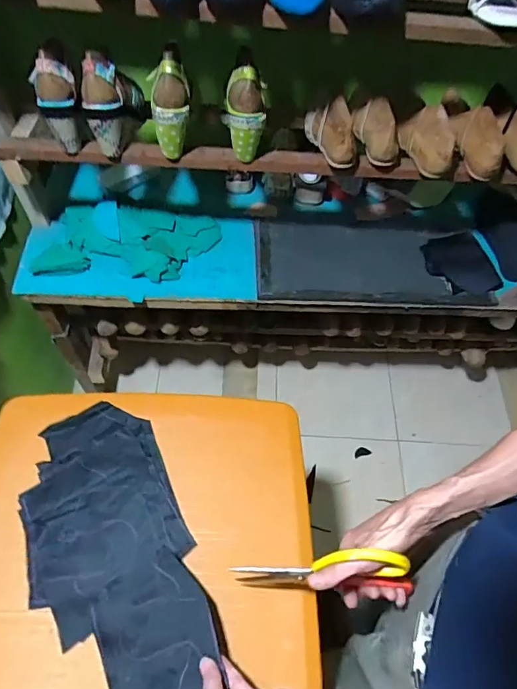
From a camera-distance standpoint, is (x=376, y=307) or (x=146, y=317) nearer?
(x=376, y=307)

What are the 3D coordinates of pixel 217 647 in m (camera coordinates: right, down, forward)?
(-0.046, 0.344, 0.512)

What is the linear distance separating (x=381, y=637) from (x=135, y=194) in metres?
1.033

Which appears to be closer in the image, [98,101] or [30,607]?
[30,607]

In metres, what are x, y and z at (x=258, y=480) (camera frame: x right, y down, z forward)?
(0.000, 0.204, 0.683)

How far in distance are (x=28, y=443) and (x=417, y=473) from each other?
1190 mm

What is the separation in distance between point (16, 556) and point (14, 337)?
2.127ft

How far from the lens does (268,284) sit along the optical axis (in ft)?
3.325

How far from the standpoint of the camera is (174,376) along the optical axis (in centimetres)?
159.8

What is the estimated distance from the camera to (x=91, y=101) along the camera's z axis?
768mm

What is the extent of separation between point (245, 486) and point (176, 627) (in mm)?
202

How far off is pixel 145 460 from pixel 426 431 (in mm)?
1156

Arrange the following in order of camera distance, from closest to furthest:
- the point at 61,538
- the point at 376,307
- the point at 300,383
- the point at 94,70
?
1. the point at 61,538
2. the point at 94,70
3. the point at 376,307
4. the point at 300,383

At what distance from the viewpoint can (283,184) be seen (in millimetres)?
1130

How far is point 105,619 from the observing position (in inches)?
22.42

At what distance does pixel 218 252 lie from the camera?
3.526 ft

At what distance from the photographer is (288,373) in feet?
5.293

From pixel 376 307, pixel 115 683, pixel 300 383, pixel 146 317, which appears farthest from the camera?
pixel 300 383

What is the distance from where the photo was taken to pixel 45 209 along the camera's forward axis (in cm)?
105.6

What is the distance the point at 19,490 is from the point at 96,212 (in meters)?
0.623

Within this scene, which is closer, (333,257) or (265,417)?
(265,417)

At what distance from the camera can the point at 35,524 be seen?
62.8 cm

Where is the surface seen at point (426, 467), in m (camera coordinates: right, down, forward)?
(0.549, 0.403, 1.480)
